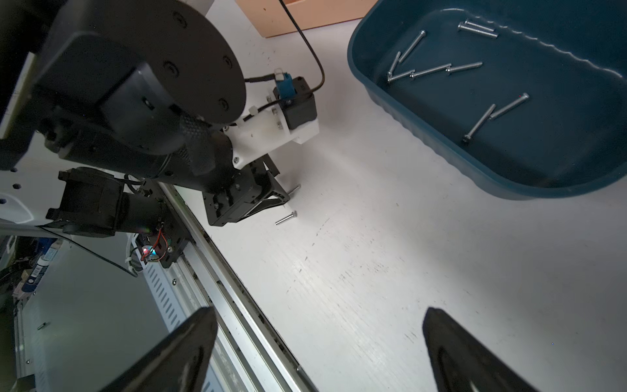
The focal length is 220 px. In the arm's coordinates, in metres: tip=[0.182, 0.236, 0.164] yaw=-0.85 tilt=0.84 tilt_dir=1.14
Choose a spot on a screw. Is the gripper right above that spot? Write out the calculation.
Screw: at (493, 106)
Going straight down, the gripper lands at: (378, 287)
Error right in the image ≈ 0.127 m
Error up in the image ≈ 0.166 m
Image right, in the arm's axes = (cos(yaw), sin(yaw)) = (cos(-0.85), sin(-0.85)) = (0.660, -0.751)
Image up, in the arm's axes = (-sin(yaw), cos(yaw)) = (0.751, 0.660)
Move = error right · image right + error up · image up = 0.127 · (0.660, -0.751) + 0.166 · (0.751, 0.660) = (0.208, 0.014) m
Goal = tip + move = (0.182, 0.236) + (0.208, 0.014) = (0.390, 0.250) m
Distance to move = √(0.208² + 0.014²) = 0.208 m
Lined up (within 0.02 m)? 0.208 ≥ 0.02, so no
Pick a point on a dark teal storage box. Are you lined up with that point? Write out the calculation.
Dark teal storage box: at (552, 150)
Going straight down, the gripper lands at: (378, 287)
Error right in the image ≈ 0.163 m
Error up in the image ≈ 0.115 m
Image right, in the arm's axes = (cos(yaw), sin(yaw)) = (cos(-0.85), sin(-0.85)) = (0.660, -0.751)
Image up, in the arm's axes = (-sin(yaw), cos(yaw)) = (0.751, 0.660)
Move = error right · image right + error up · image up = 0.163 · (0.660, -0.751) + 0.115 · (0.751, 0.660) = (0.194, -0.047) m
Goal = tip + move = (0.182, 0.236) + (0.194, -0.047) = (0.376, 0.189) m
Distance to move = √(0.194² + (-0.047)²) = 0.200 m
Lined up (within 0.02 m)? 0.200 ≥ 0.02, so no
